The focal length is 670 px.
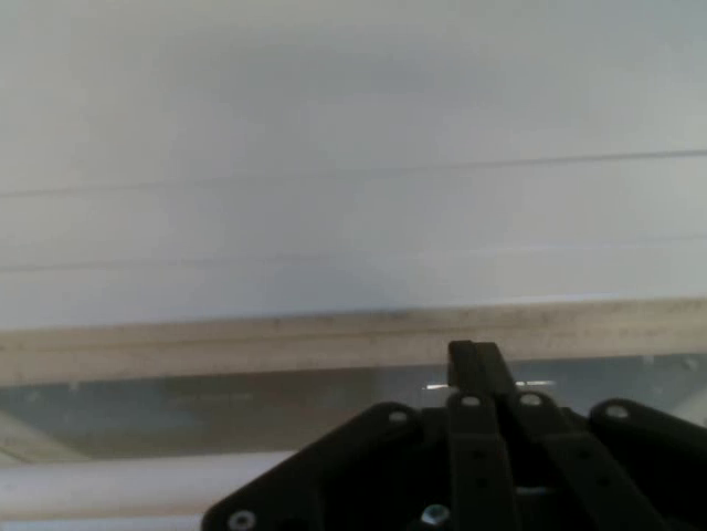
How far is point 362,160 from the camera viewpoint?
23.5 cm

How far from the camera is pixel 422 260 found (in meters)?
0.22

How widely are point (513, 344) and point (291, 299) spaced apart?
8.1 cm

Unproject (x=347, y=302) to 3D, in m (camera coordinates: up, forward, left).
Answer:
(-0.012, 0.212, 0.002)

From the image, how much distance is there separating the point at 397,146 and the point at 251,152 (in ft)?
0.17

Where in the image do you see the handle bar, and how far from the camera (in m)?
(99, 487), 0.207 m

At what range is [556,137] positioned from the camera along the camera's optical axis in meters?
0.24

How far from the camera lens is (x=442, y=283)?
214mm

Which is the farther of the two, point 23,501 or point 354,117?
point 354,117

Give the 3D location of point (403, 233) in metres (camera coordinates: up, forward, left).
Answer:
(0.010, 0.222, -0.016)

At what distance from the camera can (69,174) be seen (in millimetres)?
237

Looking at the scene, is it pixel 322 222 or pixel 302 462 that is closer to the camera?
pixel 302 462

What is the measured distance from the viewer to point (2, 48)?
260 millimetres

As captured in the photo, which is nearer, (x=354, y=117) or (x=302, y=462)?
(x=302, y=462)

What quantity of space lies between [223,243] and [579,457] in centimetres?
14.3

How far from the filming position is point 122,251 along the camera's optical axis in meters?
0.22

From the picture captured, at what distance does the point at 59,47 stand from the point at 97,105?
0.03 metres

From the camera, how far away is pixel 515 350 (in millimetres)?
239
